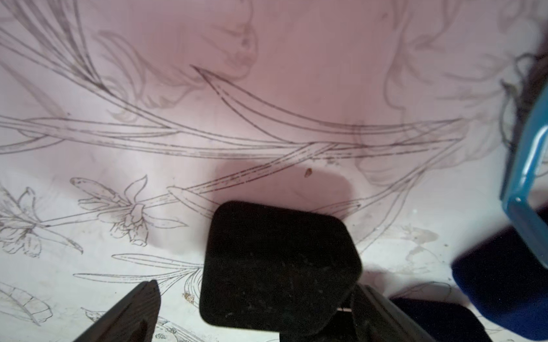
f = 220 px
- Out of pixel x=62, y=285 and pixel x=104, y=132, which one is the farther away?
- Looks like pixel x=62, y=285.
- how far behind pixel x=106, y=13, depth-wise, is pixel x=304, y=290? No need to be exact.
- It's 3 centimetres deeper.
- depth of pixel x=19, y=288
No need to be exact.
- Maybe 12 centimetres.
- quick q: pixel x=48, y=341 farther from cam than pixel x=134, y=280? Return a boolean.
- True
